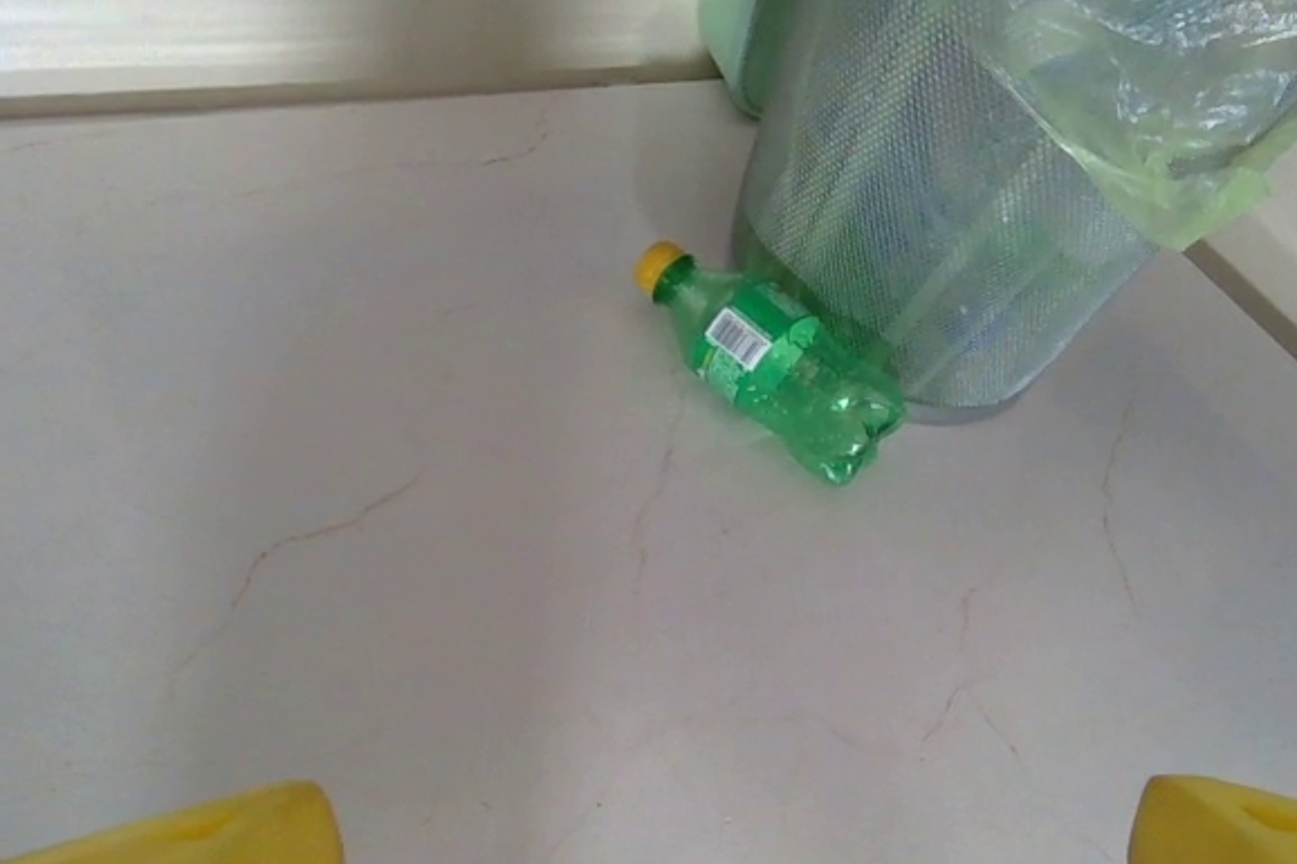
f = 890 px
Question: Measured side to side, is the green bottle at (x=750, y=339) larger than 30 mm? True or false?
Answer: True.

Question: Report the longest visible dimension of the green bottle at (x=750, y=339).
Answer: About 160 mm.

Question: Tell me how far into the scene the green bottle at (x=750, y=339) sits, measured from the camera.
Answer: About 430 mm.

